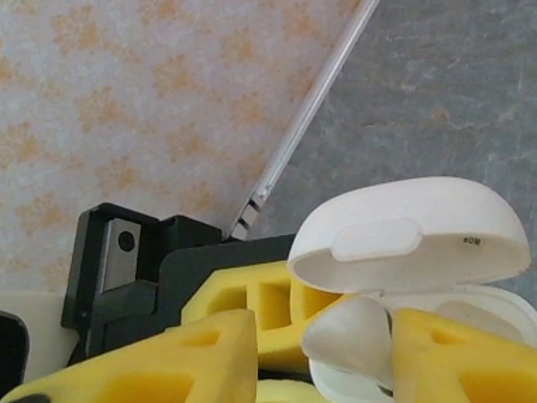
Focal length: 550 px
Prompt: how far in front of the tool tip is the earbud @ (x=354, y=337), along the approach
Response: 0.7 centimetres

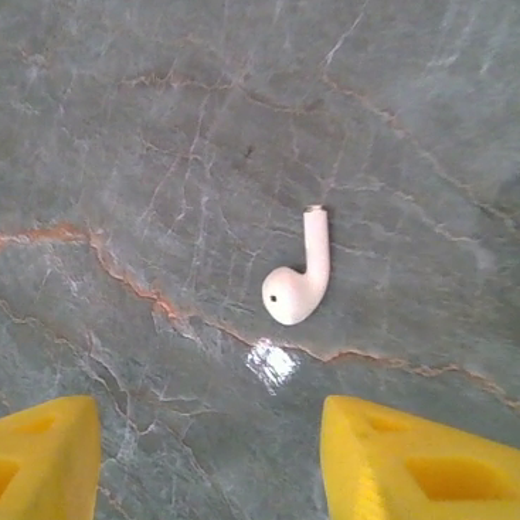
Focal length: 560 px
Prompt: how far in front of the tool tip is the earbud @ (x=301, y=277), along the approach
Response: 6.1 centimetres

